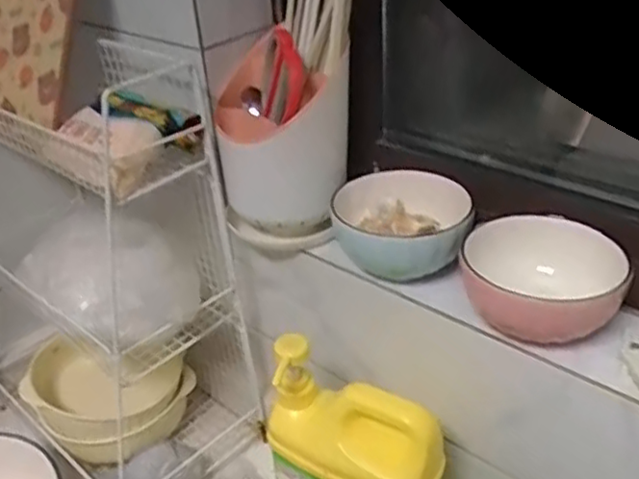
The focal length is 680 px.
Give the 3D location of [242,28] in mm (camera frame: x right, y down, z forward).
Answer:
(-69, -189, 611)

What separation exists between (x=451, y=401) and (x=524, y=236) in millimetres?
159

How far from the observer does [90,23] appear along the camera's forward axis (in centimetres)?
61.9

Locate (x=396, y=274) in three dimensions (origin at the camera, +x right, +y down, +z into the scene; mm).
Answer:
(60, 27, 534)

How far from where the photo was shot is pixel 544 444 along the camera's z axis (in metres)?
0.529

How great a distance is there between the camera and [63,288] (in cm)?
64.4

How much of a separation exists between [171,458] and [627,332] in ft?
1.510

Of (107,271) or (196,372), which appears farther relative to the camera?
(196,372)

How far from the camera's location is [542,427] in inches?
20.57

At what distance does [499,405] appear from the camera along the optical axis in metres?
0.541

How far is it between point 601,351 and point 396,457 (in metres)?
0.169

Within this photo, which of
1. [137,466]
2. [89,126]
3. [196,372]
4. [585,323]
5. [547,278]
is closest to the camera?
[585,323]

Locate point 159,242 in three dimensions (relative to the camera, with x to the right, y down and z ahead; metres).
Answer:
(-0.153, 0.003, 0.651)

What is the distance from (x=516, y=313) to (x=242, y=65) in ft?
1.076

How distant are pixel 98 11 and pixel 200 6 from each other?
11.5cm

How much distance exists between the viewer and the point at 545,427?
52.1cm

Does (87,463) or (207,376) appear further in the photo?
(207,376)

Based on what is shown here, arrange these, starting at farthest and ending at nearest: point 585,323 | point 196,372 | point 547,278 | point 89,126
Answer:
point 196,372 → point 89,126 → point 547,278 → point 585,323

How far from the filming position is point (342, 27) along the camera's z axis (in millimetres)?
551

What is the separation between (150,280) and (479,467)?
1.065 feet

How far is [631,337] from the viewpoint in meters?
0.483

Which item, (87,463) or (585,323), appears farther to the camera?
(87,463)

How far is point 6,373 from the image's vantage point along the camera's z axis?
831mm
